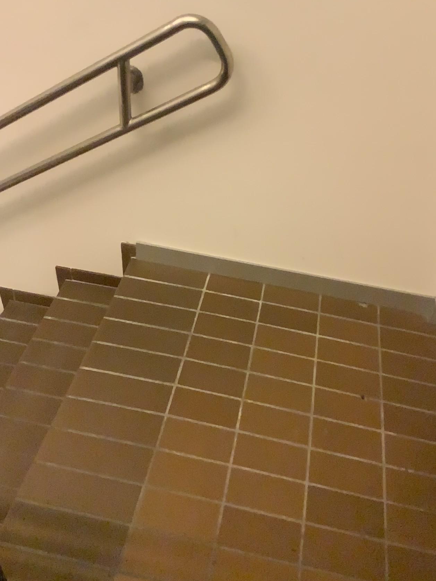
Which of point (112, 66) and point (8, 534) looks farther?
point (112, 66)

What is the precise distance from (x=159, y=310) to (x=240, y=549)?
0.82m

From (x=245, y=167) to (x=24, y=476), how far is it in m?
1.08

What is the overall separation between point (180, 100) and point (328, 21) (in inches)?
17.8

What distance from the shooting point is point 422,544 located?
139 centimetres

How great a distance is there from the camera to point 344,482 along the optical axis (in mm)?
1486

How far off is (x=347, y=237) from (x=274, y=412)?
2.04 ft

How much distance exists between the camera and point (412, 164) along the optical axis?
1586 mm

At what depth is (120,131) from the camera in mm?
1694

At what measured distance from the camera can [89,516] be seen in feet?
4.48

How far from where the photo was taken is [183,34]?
1454 millimetres

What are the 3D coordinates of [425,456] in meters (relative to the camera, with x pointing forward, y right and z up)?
(1.56, 0.58, -0.46)

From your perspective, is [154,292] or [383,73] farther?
[154,292]

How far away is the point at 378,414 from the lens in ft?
5.42

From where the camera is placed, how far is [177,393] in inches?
64.8

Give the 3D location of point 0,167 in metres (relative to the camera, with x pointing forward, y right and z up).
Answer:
(1.90, -0.75, 0.43)

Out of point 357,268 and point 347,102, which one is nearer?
point 347,102

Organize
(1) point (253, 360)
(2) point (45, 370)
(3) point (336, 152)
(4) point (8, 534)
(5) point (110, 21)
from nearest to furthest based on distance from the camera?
(4) point (8, 534), (5) point (110, 21), (3) point (336, 152), (1) point (253, 360), (2) point (45, 370)

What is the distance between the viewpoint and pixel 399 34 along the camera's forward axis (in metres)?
1.34

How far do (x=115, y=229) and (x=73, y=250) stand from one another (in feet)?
0.75

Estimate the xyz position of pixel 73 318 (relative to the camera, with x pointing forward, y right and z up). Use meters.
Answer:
(2.06, -0.54, -0.10)

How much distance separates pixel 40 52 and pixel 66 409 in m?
1.03

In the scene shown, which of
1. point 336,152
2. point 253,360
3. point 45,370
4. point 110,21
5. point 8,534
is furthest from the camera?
point 45,370
